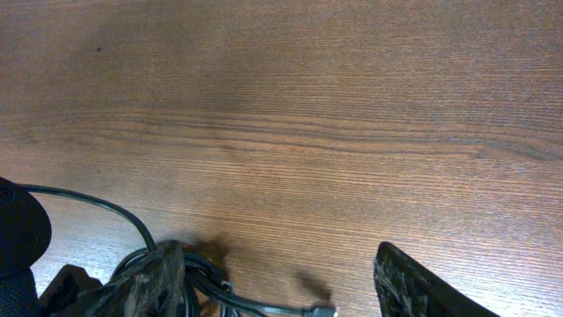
The 3D distance between the point at (x=247, y=195) and the point at (x=129, y=66) comes to 7.9 in.
Of the two, the point at (x=455, y=48) and the point at (x=158, y=218), the farther is the point at (x=158, y=218).
The point at (x=512, y=280) lies at roughly 8.5 in from the camera.
